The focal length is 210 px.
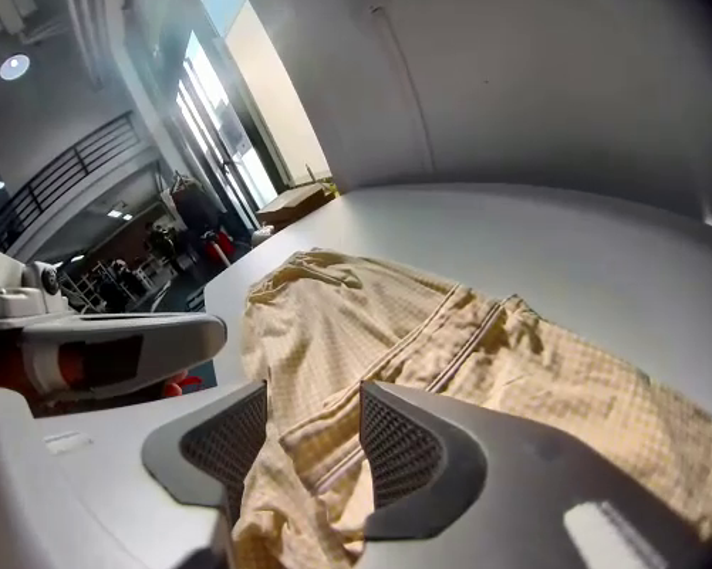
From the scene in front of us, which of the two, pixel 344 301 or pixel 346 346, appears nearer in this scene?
pixel 346 346

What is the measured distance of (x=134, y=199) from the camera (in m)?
2.530

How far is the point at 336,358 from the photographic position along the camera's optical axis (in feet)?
0.629

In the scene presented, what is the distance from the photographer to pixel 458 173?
0.491 m

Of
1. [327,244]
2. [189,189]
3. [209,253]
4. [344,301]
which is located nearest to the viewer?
[344,301]

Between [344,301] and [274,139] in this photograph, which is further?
[274,139]

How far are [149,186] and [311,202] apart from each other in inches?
174.86

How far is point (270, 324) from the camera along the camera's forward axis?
24.9 centimetres

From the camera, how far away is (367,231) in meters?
0.406

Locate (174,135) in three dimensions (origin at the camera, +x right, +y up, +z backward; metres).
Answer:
(-2.794, 2.423, -2.212)

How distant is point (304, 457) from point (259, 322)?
0.177 m

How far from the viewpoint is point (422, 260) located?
28.5 cm

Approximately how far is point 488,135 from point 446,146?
10.4 centimetres

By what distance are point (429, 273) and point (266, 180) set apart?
5.775 ft

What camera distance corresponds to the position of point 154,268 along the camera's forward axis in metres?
3.056

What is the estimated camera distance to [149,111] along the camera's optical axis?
1806 mm

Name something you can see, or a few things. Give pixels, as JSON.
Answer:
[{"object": "pants", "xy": [547, 375]}]

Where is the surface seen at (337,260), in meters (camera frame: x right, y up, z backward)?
(-0.027, 0.037, -0.322)
